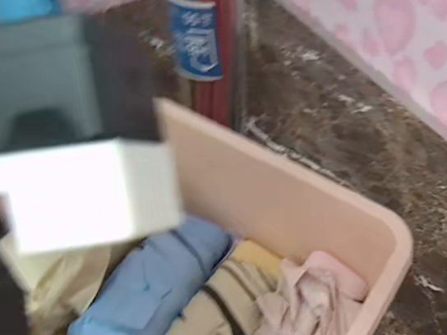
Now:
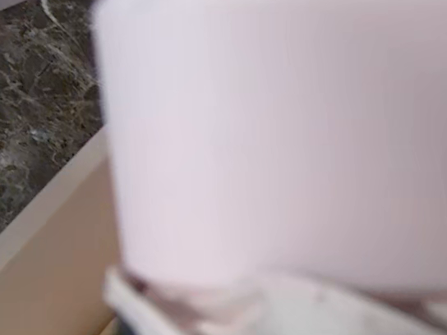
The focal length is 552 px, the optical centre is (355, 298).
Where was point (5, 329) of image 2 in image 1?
out of view
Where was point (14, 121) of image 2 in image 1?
hidden
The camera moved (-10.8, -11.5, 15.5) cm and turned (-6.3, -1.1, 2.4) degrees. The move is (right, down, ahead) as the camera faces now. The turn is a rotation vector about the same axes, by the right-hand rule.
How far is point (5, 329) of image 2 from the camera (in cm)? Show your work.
Match in image 1: out of view, so can't triangulate
Depth by eye ~ 21.8 cm
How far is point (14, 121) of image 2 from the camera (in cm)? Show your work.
Match in image 1: hidden, so can't triangulate
Depth by eye ~ 43.4 cm
